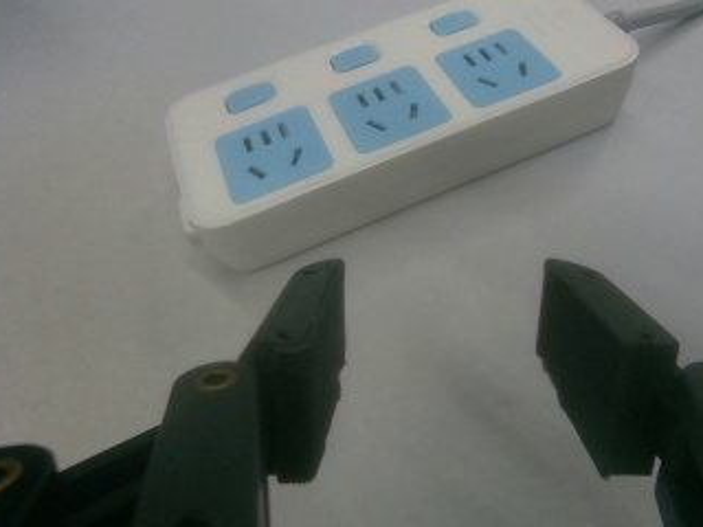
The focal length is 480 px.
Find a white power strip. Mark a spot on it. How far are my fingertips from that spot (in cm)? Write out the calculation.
Where the fingertips would meet: at (438, 300), depth ≈ 11.2 cm
White power strip: at (346, 132), depth ≈ 16.0 cm
Forward = object depth - fingertip depth = 16.0 - 11.2 = 4.8 cm
Right of the fingertips ≈ -2.7 cm
Down from the fingertips ≈ -5.3 cm
Total distance = sqrt(forward^2 + right^2 + down^2) = sqrt(4.8^2 + (-2.7)^2 + (-5.3)^2) = 7.6 cm
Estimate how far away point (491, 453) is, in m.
0.132
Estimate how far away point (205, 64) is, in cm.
23.6
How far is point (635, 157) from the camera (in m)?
0.180
